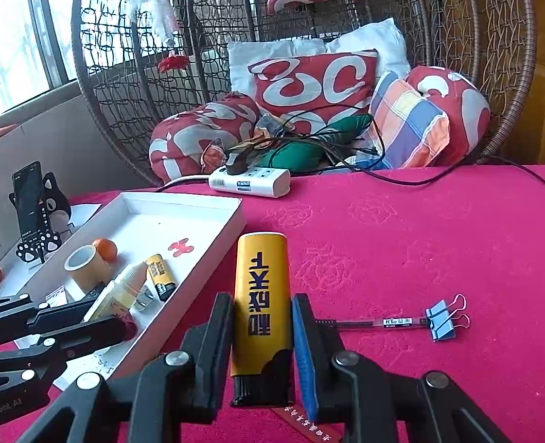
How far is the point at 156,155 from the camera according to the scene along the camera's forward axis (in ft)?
1.891

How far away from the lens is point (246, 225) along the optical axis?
410 mm

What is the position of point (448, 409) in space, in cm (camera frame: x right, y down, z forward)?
(4.5, 4.8, 5.6)

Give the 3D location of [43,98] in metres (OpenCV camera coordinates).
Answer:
(-0.602, -0.328, 0.573)

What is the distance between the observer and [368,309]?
26.0 cm

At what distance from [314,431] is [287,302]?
0.403 feet

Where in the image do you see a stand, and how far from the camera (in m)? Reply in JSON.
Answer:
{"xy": [31, 205], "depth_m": 0.421}

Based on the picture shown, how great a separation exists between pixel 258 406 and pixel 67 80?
100.9 centimetres

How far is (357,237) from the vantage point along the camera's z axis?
34.3 cm

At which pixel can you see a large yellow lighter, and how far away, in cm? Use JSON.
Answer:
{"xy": [261, 298], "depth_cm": 12.0}

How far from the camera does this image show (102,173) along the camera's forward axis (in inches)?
30.41

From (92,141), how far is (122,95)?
0.189 metres

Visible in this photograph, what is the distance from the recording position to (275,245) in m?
0.138

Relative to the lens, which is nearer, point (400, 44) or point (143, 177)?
point (143, 177)

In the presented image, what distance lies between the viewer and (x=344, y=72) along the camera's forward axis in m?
0.767

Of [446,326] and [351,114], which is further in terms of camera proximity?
[351,114]

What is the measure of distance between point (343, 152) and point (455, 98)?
0.270 meters

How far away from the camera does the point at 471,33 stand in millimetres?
487

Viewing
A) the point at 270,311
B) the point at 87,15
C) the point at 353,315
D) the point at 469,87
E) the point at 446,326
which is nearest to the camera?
the point at 270,311
